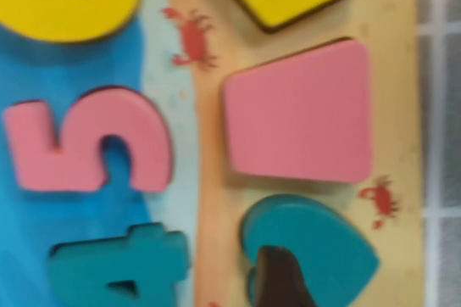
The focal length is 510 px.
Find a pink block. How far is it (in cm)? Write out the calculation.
Pixel: (297, 109)
Edges: (226, 115), (371, 110)
Apparent span = √((371 - 226)² + (115 - 110)²) = 145 px
True span ≈ 3.3 cm
Distance from the camera = focal length × true span / apparent span = 510 × 3.3 / 145 = 11.6 cm
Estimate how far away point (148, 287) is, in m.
0.135
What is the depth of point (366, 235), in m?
0.136
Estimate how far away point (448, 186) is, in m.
0.137
